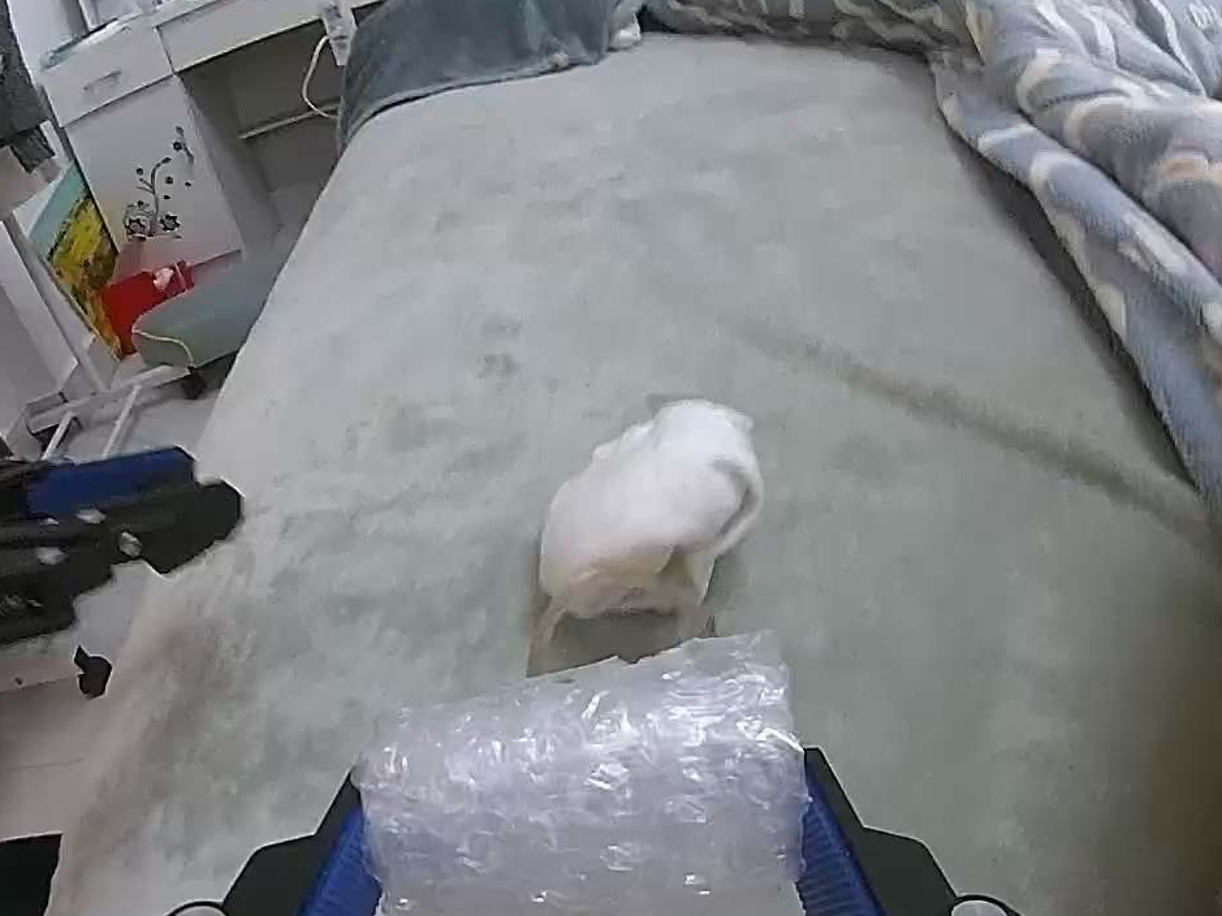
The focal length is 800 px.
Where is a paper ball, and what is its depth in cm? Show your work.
Position in the image: (656, 514)
Endpoints: (543, 530), (761, 494)
Size in the image = √((761 - 543)² + (530 - 494)²) = 221 px
Physical size ≈ 6.8 cm
Depth = focal length × physical size / size in the image = 800 × 6.8 / 221 = 24.6 cm
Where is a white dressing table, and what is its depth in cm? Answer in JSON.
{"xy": [227, 20], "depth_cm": 120.2}
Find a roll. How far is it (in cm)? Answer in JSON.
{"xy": [586, 791], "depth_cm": 10.2}
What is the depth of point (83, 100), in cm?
121.8
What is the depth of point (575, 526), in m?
0.24
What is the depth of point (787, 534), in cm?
26.7
